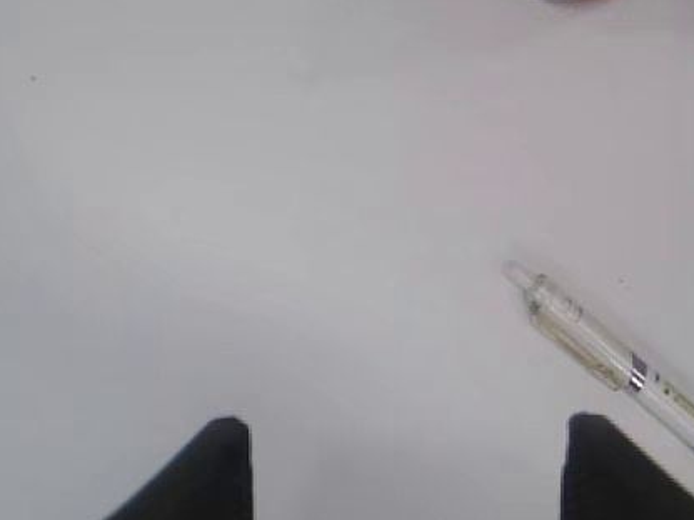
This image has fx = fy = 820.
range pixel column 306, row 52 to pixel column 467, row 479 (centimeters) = 15.9
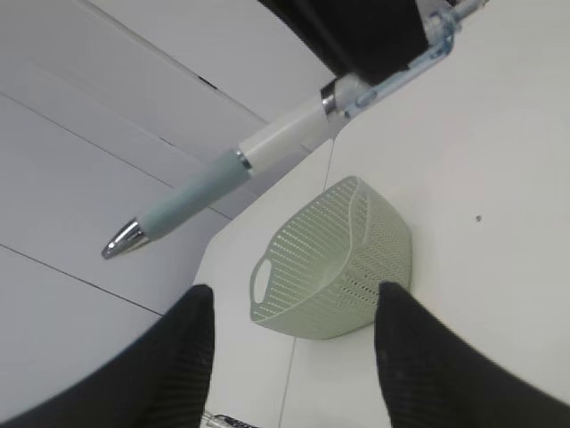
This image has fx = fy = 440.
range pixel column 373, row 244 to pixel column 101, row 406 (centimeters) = 39.3
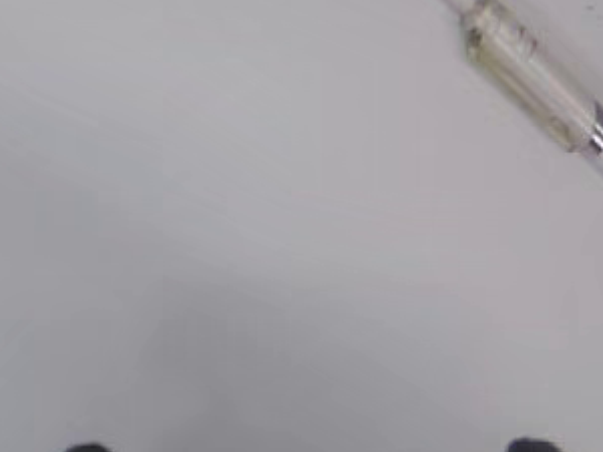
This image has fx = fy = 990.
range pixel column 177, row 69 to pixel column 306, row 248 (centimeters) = 5.9
